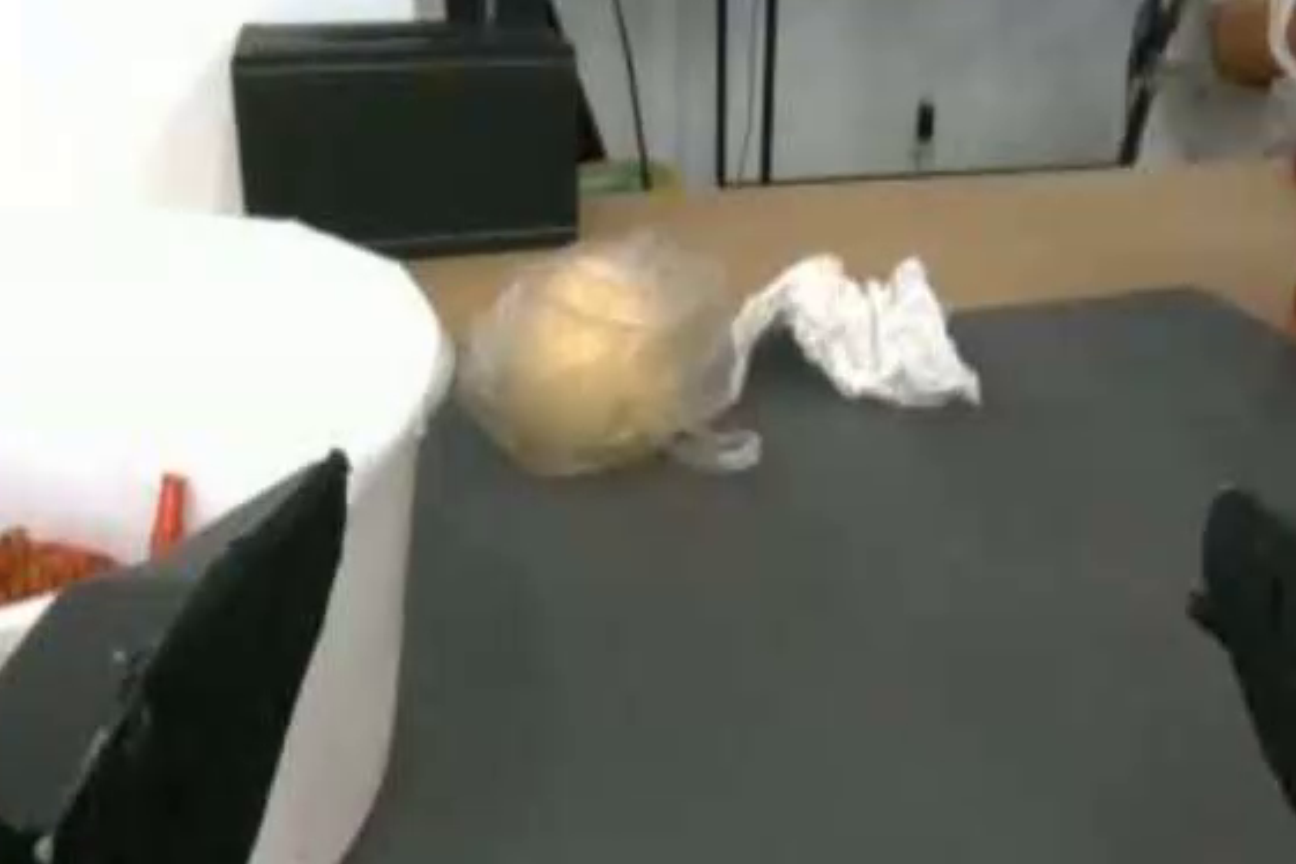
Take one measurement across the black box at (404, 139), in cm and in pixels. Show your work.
Actual size ~ 19.7 cm
Edges: (239, 139), (576, 139)
Size in pixels = 576 - 239 = 337 px
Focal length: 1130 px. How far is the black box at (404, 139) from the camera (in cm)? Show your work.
Depth = focal length * actual size / size in pixels = 1130 * 19.7 / 337 = 66.1 cm
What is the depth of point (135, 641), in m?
0.09
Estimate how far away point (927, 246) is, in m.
0.73
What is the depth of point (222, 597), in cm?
10.1
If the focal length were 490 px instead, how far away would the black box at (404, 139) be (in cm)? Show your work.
Depth = focal length * actual size / size in pixels = 490 * 19.7 / 337 = 28.6 cm
